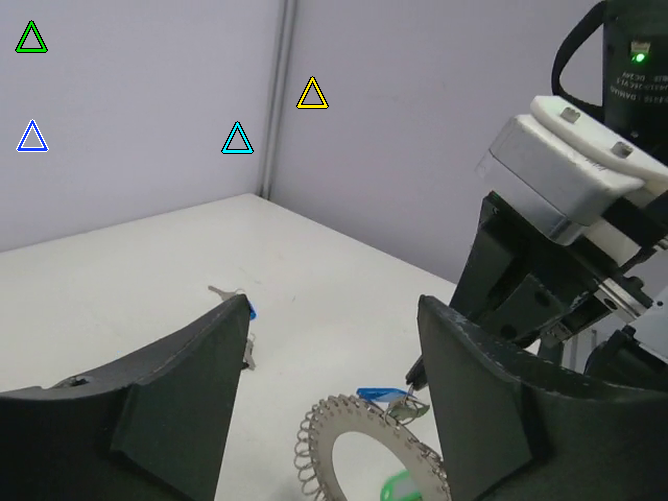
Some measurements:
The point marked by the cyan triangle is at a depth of 88.7 cm.
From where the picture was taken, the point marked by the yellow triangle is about 88.2 cm away.
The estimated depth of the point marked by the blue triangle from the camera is 55.9 cm.
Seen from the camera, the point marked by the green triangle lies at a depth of 51.5 cm.
